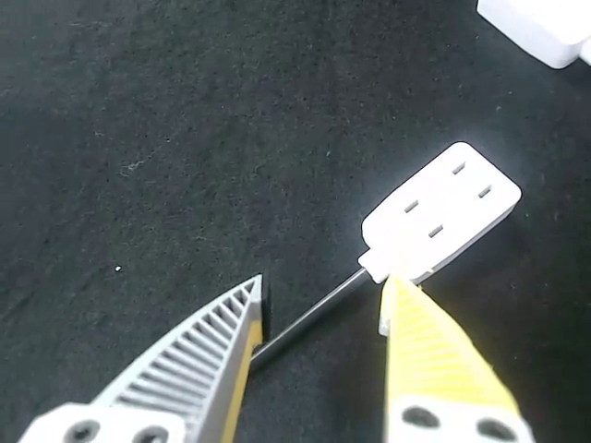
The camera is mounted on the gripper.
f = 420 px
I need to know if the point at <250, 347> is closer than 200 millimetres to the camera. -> Yes.
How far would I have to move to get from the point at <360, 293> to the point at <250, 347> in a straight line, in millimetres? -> 62 millimetres.
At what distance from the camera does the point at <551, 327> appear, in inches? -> 5.6 inches.
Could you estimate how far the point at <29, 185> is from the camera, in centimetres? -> 21.0 centimetres.
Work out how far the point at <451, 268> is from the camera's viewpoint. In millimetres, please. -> 155 millimetres.
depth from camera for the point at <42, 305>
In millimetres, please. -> 186 millimetres.
